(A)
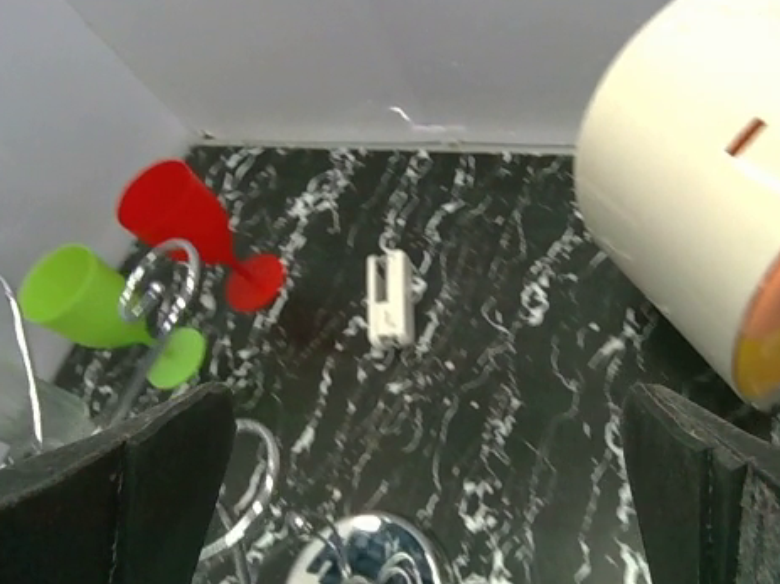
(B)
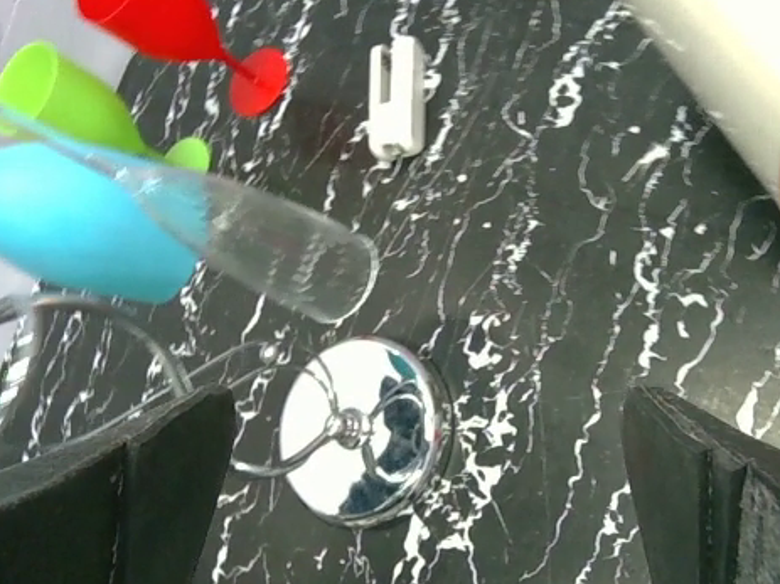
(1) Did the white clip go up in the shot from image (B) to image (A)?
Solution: No.
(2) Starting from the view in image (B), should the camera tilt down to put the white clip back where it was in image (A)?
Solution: No.
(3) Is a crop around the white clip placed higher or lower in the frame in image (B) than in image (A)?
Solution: Higher.
